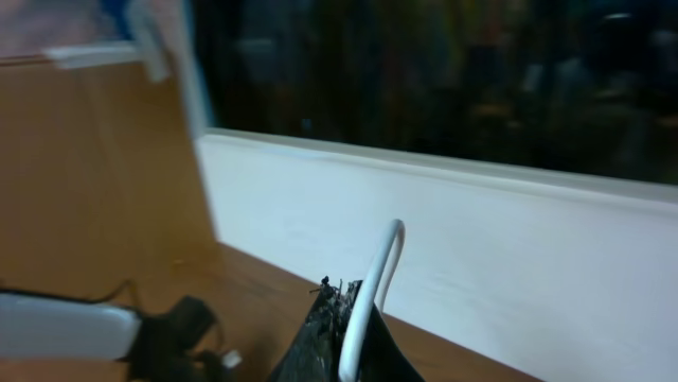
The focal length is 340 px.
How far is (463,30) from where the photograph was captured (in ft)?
1.956

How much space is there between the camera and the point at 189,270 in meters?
1.016

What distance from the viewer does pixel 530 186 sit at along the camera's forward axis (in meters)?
0.519

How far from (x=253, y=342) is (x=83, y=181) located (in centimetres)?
55.5

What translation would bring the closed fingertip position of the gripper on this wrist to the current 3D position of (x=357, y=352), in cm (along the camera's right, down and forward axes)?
(0.4, -0.4, -3.1)

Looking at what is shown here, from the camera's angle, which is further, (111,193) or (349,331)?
(111,193)

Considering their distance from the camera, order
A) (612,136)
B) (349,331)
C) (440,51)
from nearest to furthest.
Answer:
(349,331), (612,136), (440,51)

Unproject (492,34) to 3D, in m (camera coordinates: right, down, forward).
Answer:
(0.263, -0.260, 0.573)

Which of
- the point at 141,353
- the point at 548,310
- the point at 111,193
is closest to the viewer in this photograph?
the point at 141,353

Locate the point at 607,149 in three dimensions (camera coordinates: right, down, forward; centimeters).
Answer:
(42.4, -6.3, 53.1)

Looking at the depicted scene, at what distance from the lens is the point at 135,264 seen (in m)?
0.946

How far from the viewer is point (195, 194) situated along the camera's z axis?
1.050 metres

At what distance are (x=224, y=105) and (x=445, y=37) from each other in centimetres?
67.0

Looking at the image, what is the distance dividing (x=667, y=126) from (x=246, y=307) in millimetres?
875

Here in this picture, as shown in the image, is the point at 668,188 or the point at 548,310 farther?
the point at 548,310

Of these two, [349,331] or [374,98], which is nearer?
[349,331]

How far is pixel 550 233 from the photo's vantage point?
0.525 m

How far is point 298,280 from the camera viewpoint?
36.66 inches

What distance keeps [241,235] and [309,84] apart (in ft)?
1.682

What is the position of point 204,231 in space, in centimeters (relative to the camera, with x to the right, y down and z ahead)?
(-42.0, 13.6, 110.1)

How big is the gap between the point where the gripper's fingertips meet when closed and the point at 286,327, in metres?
0.749

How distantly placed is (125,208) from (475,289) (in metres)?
0.865

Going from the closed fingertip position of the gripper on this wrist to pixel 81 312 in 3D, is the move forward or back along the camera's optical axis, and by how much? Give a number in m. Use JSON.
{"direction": "forward", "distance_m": 0.266}

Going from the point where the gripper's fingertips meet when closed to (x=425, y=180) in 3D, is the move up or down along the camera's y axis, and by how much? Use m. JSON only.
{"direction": "up", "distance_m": 0.050}

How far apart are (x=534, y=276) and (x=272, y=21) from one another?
2.529ft

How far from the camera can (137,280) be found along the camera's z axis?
0.959m

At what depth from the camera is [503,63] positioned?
0.577 m
